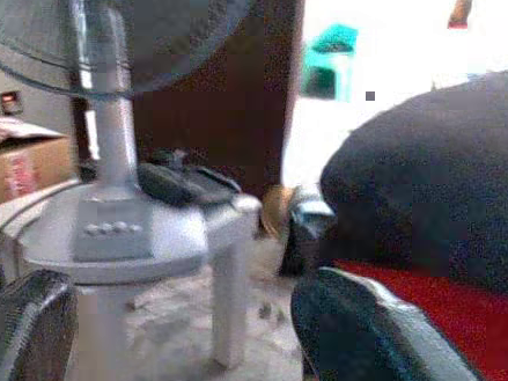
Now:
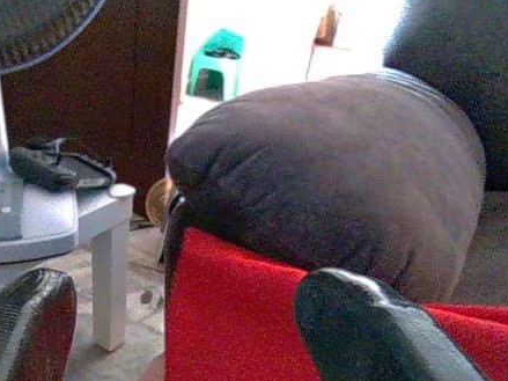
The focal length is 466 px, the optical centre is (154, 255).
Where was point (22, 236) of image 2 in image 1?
[152, 254]
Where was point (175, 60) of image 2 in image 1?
[292, 63]
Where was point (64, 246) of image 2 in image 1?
[191, 262]
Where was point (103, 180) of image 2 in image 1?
[228, 193]
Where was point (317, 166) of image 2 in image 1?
out of view
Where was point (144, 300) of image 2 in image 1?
[262, 315]
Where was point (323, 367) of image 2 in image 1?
on the gripper
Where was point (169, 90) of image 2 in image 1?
[284, 96]
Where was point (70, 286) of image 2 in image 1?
on the gripper
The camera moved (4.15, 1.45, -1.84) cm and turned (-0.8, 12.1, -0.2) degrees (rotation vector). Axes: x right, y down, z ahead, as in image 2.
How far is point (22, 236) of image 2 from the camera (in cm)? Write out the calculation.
In image 1: (152, 254)
Lens distortion: small
With the camera's turn undone = (152, 254) rotated by (0.8, -12.1, 0.2) degrees = (52, 247)
Parallax in x = 52 - 22 = 30 px
Pixels from centre = 52 - 154 = -102 px
Depth = (focal length · move right - pixels from centre · move ahead) / parallax = (466 · 4.15 - (-102) · (-1.84)) / 30 = (1933.9 - 187.68) / 30 = 1746.22 / 30 = 58.2 cm
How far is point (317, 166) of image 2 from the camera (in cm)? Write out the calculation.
In image 1: out of view, so can't triangulate
Depth ≈ 37.0 cm
